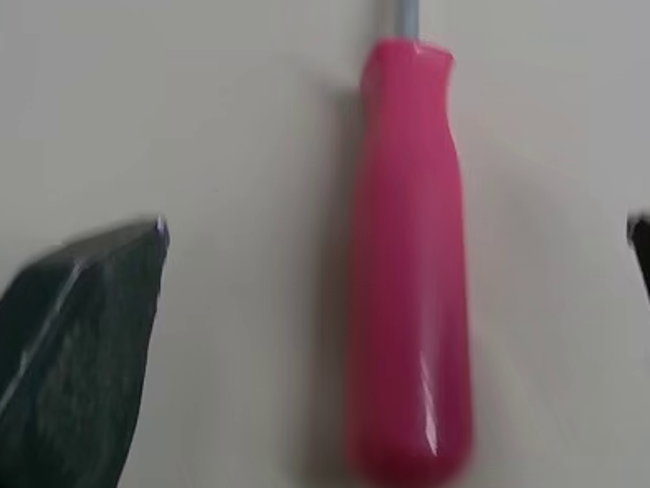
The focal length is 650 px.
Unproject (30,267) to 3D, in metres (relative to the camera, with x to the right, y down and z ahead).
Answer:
(-0.031, 0.002, 0.070)

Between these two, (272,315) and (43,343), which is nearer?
(43,343)

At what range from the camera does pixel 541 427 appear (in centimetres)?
10.8

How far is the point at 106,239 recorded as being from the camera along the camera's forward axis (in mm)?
84

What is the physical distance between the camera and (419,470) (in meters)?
0.096

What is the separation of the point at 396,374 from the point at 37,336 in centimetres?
5.4

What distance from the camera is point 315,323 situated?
11.7cm

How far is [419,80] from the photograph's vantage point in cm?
12.0

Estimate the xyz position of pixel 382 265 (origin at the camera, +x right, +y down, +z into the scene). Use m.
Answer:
(0.010, 0.003, 0.107)

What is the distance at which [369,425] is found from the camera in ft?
0.324

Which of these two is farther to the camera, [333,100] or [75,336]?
[333,100]

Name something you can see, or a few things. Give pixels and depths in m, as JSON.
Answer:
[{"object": "pink screwdriver", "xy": [411, 320], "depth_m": 0.102}]

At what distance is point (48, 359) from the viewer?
6.3 centimetres

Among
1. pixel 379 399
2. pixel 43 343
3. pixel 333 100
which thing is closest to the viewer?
pixel 43 343

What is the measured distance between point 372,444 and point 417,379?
1.2 cm

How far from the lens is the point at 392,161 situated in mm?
113

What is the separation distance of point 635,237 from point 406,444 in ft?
0.149

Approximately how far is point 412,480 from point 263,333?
0.036 m
